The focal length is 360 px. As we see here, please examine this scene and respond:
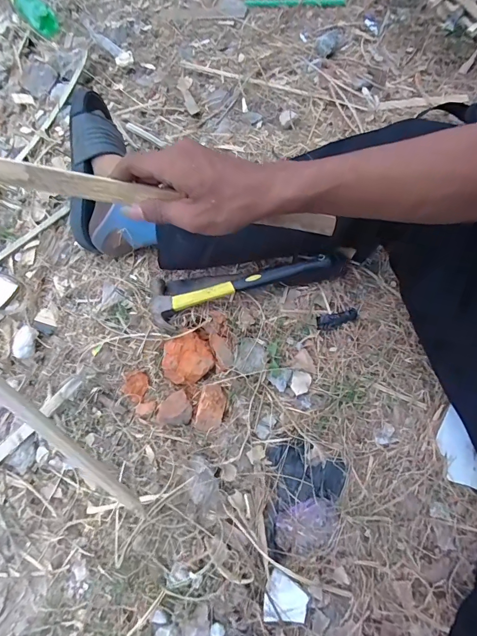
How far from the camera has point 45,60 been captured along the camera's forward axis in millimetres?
763

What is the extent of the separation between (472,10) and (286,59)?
310 mm

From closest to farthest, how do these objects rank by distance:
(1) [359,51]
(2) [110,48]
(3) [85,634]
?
(3) [85,634]
(1) [359,51]
(2) [110,48]

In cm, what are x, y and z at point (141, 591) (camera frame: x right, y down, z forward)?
(-11.4, 32.0, 43.2)

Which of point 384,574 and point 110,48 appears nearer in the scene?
point 384,574

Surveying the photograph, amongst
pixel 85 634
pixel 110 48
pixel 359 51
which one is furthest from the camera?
pixel 110 48

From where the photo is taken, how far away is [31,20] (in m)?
0.798

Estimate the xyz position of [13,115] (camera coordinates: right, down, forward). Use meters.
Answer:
(-0.459, -0.415, 0.735)

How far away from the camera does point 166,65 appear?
2.482 feet

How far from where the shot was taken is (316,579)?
44.0 centimetres

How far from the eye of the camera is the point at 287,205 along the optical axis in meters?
0.292

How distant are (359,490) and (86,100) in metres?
0.693

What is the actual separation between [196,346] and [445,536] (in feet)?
1.270

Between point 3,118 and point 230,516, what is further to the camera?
point 3,118

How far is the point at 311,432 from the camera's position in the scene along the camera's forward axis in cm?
48.0

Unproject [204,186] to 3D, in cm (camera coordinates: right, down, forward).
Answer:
(-2.6, -10.1, 27.8)

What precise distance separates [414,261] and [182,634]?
51.1 centimetres

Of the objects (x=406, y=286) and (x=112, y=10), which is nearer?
(x=406, y=286)

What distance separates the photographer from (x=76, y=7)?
845mm

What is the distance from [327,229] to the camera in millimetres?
370

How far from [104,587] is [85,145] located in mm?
607

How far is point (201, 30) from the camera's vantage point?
0.774m

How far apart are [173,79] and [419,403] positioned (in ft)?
2.470
